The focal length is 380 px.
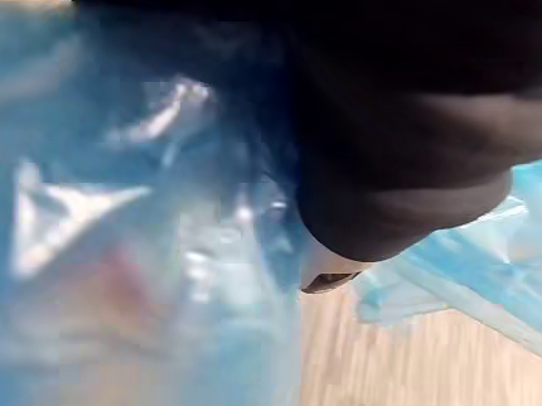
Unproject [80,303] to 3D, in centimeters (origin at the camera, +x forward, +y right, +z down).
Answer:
(17.6, -8.3, 4.4)

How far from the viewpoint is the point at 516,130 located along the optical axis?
0.078 metres

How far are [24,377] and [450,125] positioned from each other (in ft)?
0.615

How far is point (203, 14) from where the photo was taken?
11.8cm

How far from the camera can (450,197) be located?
0.315ft

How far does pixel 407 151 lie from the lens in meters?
0.089

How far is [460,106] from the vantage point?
0.250 ft

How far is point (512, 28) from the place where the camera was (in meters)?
0.062

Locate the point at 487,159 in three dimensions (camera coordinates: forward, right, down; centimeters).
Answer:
(8.5, 5.1, -1.0)

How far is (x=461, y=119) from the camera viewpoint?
0.077 m

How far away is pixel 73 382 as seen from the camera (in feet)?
0.559

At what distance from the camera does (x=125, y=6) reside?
0.133 meters

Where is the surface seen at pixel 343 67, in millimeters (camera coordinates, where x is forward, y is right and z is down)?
(86, 16, -31)
